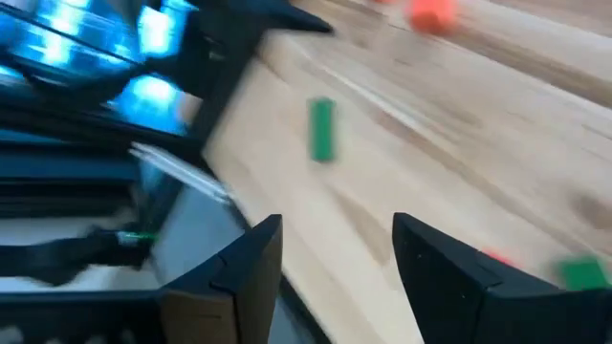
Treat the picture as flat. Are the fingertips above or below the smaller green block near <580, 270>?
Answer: Above
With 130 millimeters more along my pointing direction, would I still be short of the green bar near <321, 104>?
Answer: Yes
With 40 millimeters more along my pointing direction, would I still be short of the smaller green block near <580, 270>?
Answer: Yes
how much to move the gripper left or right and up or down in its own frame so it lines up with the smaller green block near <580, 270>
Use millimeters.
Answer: Right 179 millimeters, down 86 millimeters
